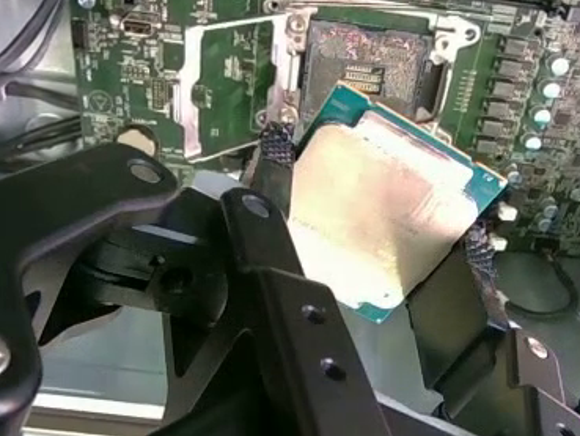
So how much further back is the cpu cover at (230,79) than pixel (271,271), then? Around 227 millimetres.
